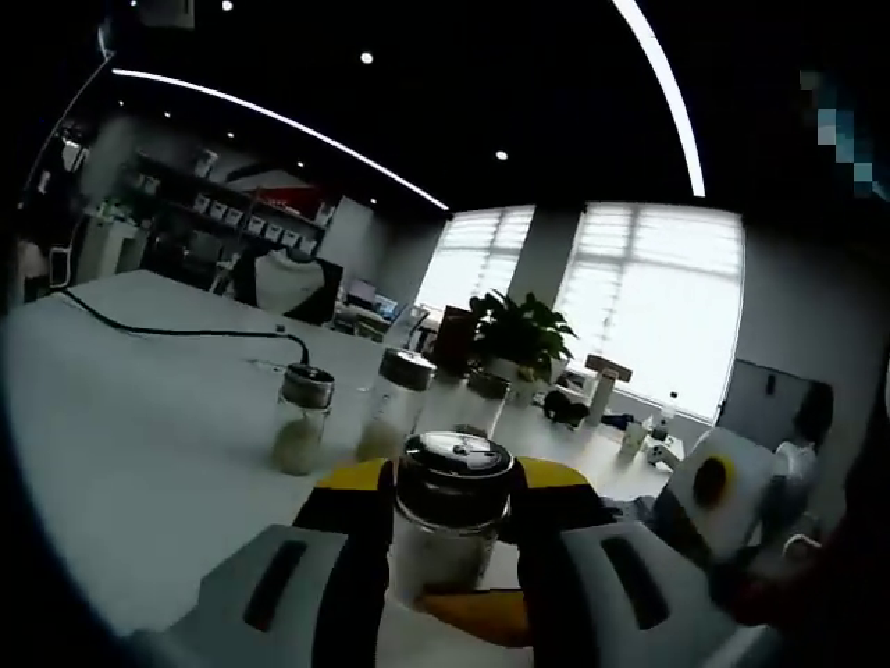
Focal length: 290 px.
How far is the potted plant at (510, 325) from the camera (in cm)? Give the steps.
True size ≈ 36.0 cm
Opposite edges: (484, 296), (551, 373)
Size in pixels = √((551 − 484)² + (373 − 296)²) = 102 px
Depth = focal length × true size / size in pixels = 290 × 36.0 / 102 = 102.4 cm
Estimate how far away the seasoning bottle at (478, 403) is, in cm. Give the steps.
True size ≈ 4.9 cm
Opposite edges: (464, 399), (501, 410)
Size in pixels = √((501 − 464)² + (410 − 399)²) = 39 px
Depth = focal length × true size / size in pixels = 290 × 4.9 / 39 = 36.4 cm
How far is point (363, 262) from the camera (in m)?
5.107
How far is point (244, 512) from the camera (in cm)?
13.0
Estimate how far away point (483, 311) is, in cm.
102.4
